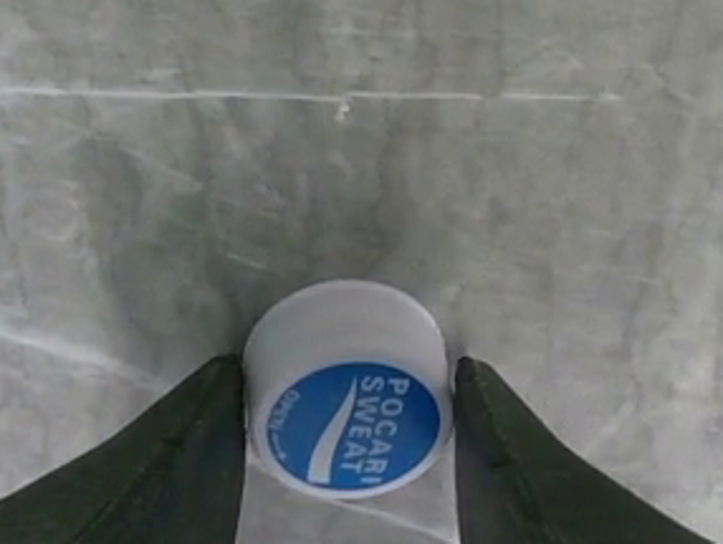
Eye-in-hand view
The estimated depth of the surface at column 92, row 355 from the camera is 14.7 cm.
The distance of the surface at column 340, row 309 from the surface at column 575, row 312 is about 3.8 cm.
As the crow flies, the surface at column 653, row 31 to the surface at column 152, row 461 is 8.1 cm.
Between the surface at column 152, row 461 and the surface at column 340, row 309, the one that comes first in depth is the surface at column 152, row 461.
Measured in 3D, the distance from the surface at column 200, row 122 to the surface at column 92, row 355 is 4.1 cm.
